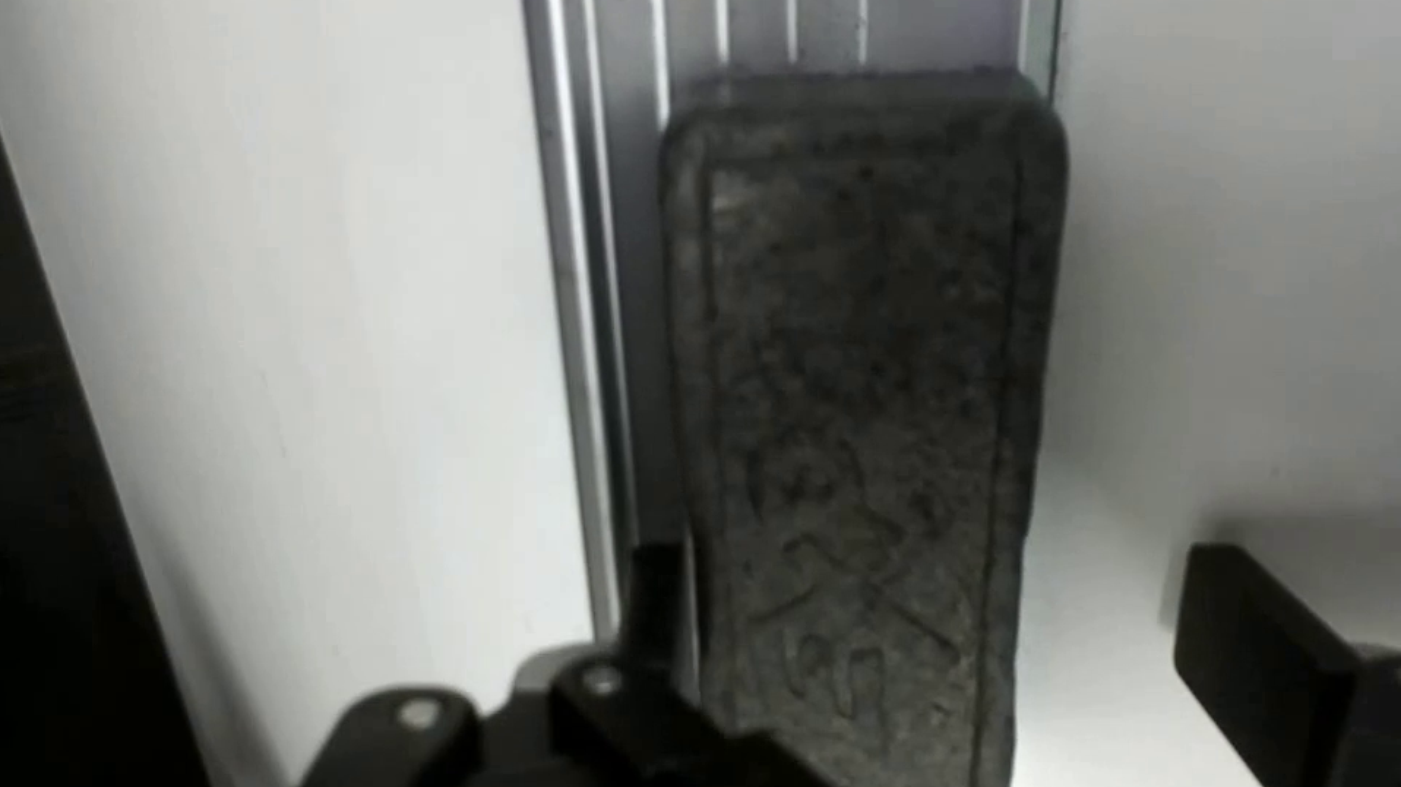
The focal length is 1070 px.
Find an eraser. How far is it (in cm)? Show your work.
Position in the image: (863, 383)
Edge pixels: (682, 452), (1033, 452)
Apparent size = 1033 - 682 = 351 px
Physical size ≈ 4.7 cm
Distance from the camera = focal length × physical size / apparent size = 1070 × 4.7 / 351 = 14.3 cm
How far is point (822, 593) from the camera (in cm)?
15.2
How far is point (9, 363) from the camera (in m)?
1.02
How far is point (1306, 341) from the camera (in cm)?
14.8
